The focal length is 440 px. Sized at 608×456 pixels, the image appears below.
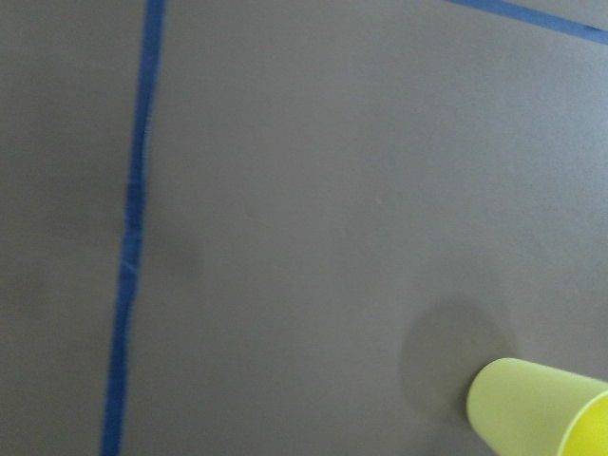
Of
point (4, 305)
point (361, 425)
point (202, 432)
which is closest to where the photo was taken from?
point (4, 305)

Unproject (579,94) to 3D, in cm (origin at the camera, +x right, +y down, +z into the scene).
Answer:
(20.1, -10.0, 32.2)

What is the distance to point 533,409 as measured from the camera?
0.246 m

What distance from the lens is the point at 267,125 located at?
9.81 inches

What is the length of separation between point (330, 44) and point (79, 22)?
0.437 feet

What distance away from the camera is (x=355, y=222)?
26.9 centimetres

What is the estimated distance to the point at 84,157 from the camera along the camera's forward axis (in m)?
0.222

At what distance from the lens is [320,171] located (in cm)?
26.0

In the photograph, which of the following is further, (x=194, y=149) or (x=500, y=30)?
(x=500, y=30)

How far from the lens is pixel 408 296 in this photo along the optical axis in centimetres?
28.4

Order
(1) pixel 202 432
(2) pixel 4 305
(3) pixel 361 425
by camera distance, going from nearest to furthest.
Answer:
(2) pixel 4 305, (1) pixel 202 432, (3) pixel 361 425

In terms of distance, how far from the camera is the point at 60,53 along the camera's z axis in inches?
8.56

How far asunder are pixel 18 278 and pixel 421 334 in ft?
0.761

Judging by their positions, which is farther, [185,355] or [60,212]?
[185,355]

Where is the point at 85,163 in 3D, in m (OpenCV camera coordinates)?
(-0.111, -0.034, 0.222)

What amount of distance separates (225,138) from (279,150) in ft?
0.102

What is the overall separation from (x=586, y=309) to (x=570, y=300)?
1.8 centimetres

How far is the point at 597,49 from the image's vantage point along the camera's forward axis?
1.065 ft

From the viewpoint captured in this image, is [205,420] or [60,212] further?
[205,420]

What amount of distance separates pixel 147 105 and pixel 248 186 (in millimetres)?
66

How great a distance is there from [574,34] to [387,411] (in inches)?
11.63

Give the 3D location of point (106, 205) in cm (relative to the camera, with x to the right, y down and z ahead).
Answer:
(-10.1, -1.3, 22.6)

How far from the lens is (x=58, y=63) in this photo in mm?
217
